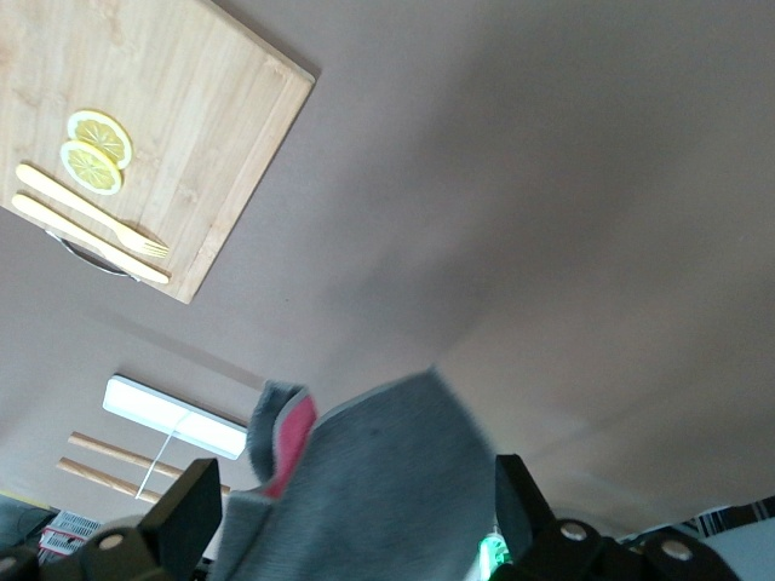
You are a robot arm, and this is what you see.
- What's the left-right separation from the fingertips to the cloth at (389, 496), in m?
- The arm's lateral step to align the jaws with the cloth at (389, 496) is 0.011 m to the right.
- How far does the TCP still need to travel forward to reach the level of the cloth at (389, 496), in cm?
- In the gripper's forward direction, the gap from the tips to the cloth at (389, 496) measures 8.2 cm.
